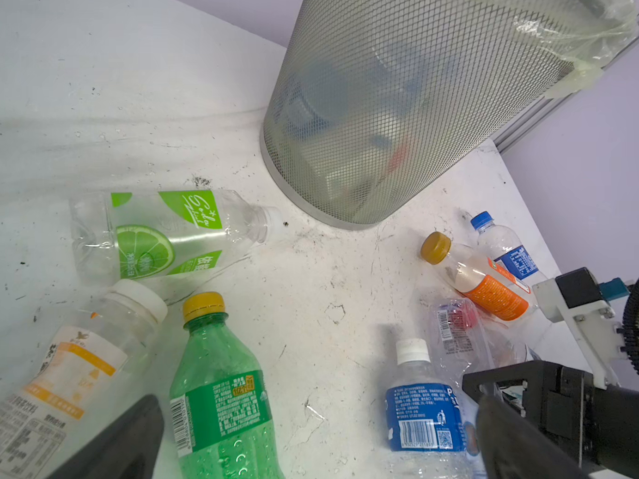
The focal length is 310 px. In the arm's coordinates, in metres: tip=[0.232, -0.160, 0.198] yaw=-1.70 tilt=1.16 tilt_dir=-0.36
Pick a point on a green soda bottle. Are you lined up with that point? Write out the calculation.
Green soda bottle: at (224, 429)
Where the gripper would land if lowered straight down: (221, 450)
Gap right in the image ≈ 0.000 m
Gap up in the image ≈ 0.009 m
Image right, in the arm's axes = (cos(yaw), sin(yaw)) = (cos(-1.70), sin(-1.70)) = (-0.129, -0.992)
Image up, in the arm's axes = (-sin(yaw), cos(yaw)) = (0.992, -0.129)
Move = gap right × image right + gap up × image up = 0.000 × (-0.129, -0.992) + 0.009 × (0.992, -0.129) = (0.009, -0.001) m
New position = tip + move = (0.232, -0.160) + (0.009, -0.001) = (0.241, -0.161) m
Distance to move = √(0.009² + (-0.001)²) = 0.009 m
Lined up (within 0.02 m)? 0.009 < 0.02, so yes
